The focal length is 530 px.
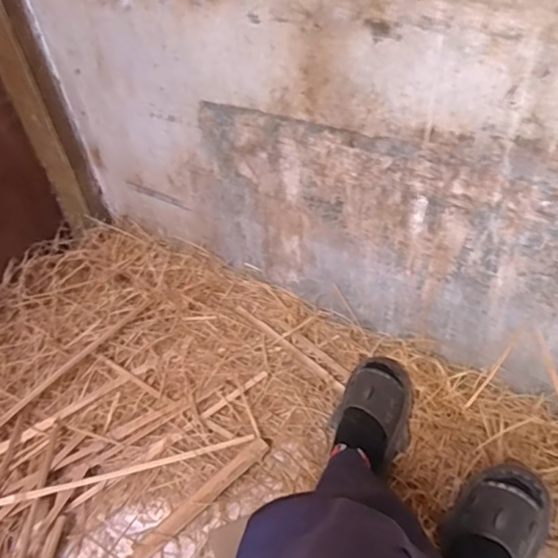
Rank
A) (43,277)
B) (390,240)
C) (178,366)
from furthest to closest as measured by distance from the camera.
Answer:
1. (43,277)
2. (178,366)
3. (390,240)

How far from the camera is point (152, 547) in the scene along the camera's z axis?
96.6 cm

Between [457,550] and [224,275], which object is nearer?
[457,550]

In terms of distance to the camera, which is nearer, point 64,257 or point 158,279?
point 158,279

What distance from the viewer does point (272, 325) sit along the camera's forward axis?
1227mm

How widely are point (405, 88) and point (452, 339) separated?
1.657 ft

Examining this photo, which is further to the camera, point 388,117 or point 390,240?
point 390,240

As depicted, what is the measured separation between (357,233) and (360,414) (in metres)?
0.337

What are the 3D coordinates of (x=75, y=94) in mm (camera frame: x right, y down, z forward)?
(-422, -384, 1120)

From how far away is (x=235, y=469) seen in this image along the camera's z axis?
1.024 m

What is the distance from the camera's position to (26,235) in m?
1.294

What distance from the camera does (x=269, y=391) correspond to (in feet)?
3.694

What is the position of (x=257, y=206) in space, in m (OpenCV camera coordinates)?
(-0.042, -0.144, 1.063)

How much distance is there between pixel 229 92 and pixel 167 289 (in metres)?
0.505

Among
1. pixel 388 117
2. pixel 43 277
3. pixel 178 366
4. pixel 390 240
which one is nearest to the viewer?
pixel 388 117

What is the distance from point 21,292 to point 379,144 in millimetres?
955

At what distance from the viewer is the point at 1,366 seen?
122.9 centimetres

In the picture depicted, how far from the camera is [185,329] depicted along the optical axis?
1.228 meters

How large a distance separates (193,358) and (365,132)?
64.7cm

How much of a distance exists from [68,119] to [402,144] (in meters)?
0.755

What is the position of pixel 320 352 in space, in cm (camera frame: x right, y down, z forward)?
(9.2, 16.1, 116.6)

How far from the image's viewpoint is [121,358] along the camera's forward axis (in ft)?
4.018

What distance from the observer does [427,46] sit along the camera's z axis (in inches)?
26.84
